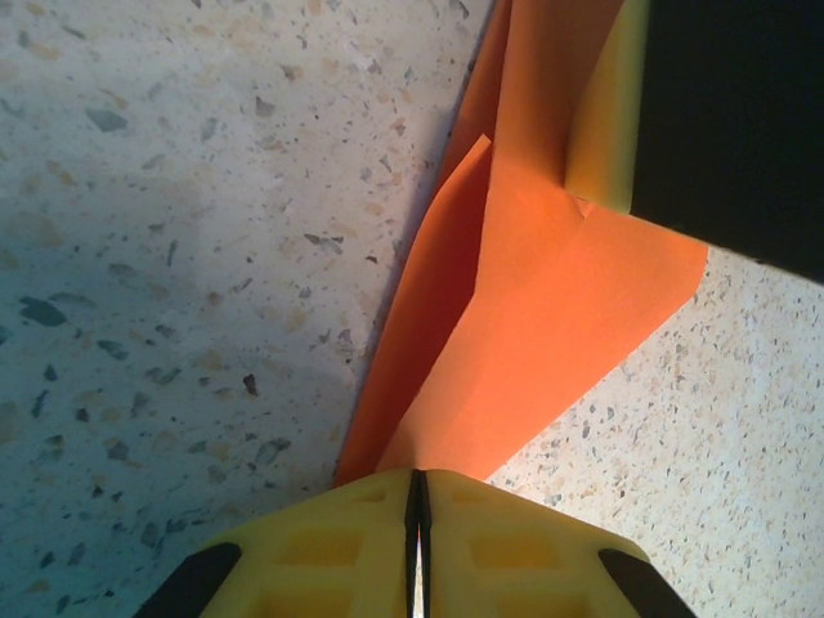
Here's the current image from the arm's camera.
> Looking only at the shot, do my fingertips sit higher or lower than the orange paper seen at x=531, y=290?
lower
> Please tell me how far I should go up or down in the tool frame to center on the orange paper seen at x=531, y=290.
up: 2.7 cm
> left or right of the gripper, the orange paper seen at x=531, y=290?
right
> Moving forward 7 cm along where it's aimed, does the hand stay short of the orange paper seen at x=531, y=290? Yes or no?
no
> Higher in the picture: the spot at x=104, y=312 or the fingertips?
the spot at x=104, y=312
